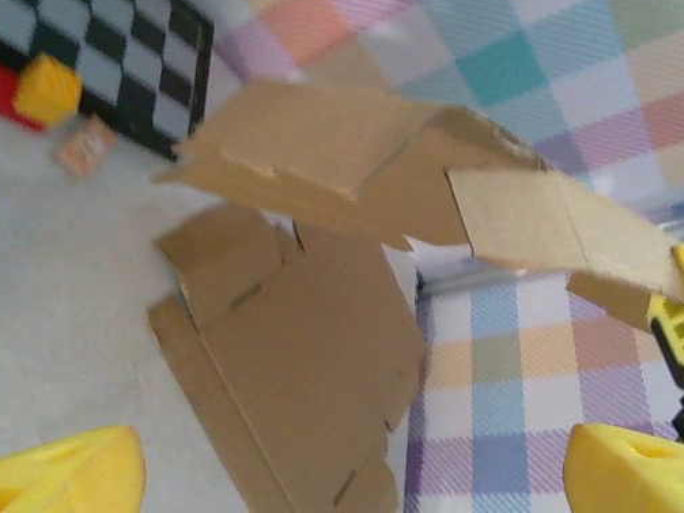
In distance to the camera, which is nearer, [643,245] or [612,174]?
[643,245]

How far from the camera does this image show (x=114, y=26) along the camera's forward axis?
19.87 inches

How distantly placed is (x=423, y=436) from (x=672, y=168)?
57.2cm

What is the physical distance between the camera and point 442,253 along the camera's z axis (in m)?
0.99

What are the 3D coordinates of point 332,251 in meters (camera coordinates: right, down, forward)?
(-0.013, -0.008, 0.777)

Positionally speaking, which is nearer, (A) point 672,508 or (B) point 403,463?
(A) point 672,508

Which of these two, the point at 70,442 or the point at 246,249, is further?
the point at 246,249

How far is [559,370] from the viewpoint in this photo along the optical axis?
84.1 cm

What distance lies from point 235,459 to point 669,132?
681 mm

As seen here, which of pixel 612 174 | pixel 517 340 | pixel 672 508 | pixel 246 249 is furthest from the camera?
pixel 517 340

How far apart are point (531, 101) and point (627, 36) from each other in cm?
13.1

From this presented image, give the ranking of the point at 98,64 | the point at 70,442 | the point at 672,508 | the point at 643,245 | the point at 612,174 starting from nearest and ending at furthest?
the point at 672,508 < the point at 70,442 < the point at 643,245 < the point at 98,64 < the point at 612,174

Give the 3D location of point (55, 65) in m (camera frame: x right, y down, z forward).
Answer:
(-0.227, -0.151, 0.422)

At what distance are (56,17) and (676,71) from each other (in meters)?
0.67

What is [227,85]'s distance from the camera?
68.6cm

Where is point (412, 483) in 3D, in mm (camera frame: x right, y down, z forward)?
(117, 375, 879)

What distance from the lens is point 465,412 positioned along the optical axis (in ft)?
2.93

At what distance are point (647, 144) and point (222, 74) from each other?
0.58 m

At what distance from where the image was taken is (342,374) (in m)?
0.72

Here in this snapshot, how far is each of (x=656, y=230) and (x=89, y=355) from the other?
1.395 feet

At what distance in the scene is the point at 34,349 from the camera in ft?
1.36

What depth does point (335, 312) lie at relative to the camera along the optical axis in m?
0.74

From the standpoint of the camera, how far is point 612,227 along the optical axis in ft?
0.74
